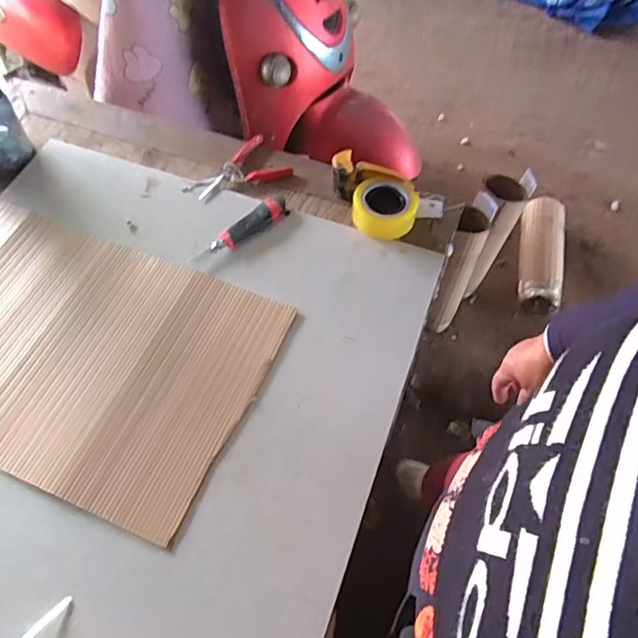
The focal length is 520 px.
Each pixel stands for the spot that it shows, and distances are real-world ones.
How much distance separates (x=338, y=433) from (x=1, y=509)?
1.582ft

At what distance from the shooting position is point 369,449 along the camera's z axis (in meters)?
0.78

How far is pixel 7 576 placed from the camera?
0.69 m

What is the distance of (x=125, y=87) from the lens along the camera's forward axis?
3.966 ft

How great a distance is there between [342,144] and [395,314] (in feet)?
2.27

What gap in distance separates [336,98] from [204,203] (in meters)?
0.56

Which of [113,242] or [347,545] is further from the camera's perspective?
[113,242]

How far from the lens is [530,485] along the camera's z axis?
0.25 meters

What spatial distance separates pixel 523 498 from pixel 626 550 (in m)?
0.06

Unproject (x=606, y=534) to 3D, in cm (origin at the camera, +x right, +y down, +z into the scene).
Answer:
(11.3, 8.5, 20.7)

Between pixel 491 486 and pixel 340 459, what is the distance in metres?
0.49

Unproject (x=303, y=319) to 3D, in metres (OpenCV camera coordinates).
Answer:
(-0.026, 0.001, 0.863)

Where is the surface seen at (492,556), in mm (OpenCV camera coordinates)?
(86, 118, 260)

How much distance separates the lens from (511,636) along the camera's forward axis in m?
0.22

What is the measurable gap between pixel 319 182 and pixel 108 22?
59.7 cm

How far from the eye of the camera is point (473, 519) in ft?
0.98

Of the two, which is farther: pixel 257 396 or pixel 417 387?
pixel 417 387

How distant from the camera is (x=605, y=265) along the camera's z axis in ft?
6.43

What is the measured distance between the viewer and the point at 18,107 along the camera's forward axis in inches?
45.37

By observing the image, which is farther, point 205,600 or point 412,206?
point 412,206

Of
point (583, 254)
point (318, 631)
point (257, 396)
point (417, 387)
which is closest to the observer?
point (318, 631)

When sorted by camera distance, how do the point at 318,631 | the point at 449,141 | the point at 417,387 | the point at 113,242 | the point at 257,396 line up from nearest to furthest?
the point at 318,631
the point at 257,396
the point at 113,242
the point at 417,387
the point at 449,141

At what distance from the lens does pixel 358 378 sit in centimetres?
83.2
